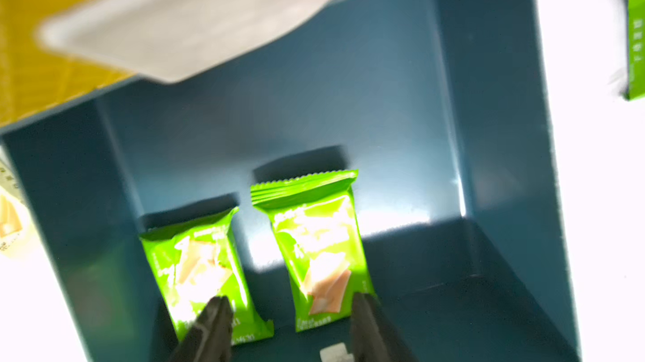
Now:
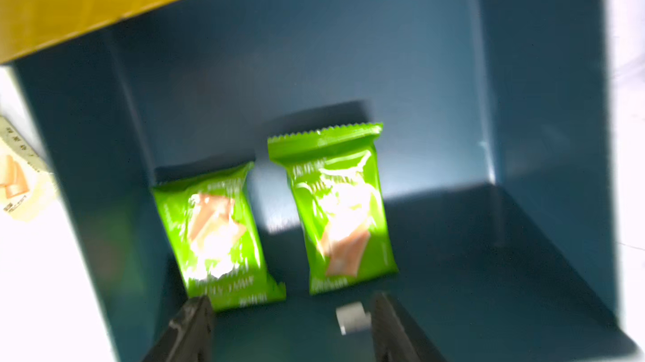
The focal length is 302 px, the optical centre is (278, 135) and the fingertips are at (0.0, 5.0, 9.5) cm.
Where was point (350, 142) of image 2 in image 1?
[328, 187]
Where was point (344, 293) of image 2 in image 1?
[328, 330]
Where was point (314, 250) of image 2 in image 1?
[298, 291]
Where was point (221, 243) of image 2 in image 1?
[208, 286]
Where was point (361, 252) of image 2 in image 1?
[342, 290]
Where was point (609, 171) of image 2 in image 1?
[558, 208]
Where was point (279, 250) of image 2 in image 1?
[265, 291]
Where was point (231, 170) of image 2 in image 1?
[216, 217]
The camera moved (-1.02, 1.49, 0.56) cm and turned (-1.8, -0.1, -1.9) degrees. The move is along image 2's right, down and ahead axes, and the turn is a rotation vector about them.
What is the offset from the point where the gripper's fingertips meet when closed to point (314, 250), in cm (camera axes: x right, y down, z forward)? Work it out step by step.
Match in image 1: (298, 291)
Lens distortion: small, but non-square pixels can throw off triangulation
Depth by eye ≈ 17.1 cm
Right of the camera ≈ 2.0 cm
Down from the camera ≈ 6.1 cm
Offset = (right, down, depth) - fingertips = (2.0, 6.1, 17.1) - (0.0, 5.0, 9.5) = (2.0, 1.1, 7.6) cm
Would the fingertips close on that exact spot? no
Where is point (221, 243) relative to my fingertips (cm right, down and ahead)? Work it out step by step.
Match in image 1: (208, 286)
Lens distortion: small, but non-square pixels can throw off triangulation
Depth by eye ≈ 16.4 cm
Right of the camera ≈ -3.1 cm
Down from the camera ≈ 5.5 cm
Offset = (right, down, depth) - fingertips = (-3.1, 5.5, 16.4) - (0.0, 5.0, 9.5) = (-3.1, 0.5, 6.9) cm
Would the fingertips close on that exact spot? no
